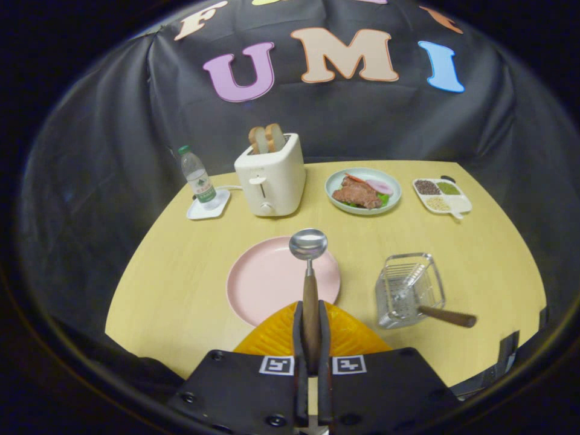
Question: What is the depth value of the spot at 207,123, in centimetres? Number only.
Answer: 71.5

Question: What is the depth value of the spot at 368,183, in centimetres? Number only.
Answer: 49.8

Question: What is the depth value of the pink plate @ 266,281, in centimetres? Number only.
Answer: 35.0

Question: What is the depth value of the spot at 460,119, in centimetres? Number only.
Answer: 46.4

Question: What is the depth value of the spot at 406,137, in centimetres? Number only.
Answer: 61.4

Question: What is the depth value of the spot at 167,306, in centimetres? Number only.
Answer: 33.0

